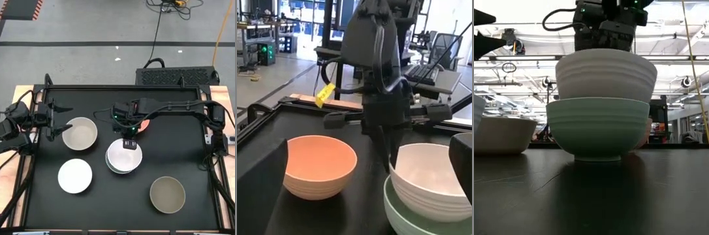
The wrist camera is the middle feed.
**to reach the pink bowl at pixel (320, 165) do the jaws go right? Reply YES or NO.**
NO

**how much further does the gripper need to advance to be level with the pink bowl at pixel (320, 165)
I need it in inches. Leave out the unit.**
12.1

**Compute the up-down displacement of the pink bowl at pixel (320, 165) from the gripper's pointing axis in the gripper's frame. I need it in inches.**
8.4 down

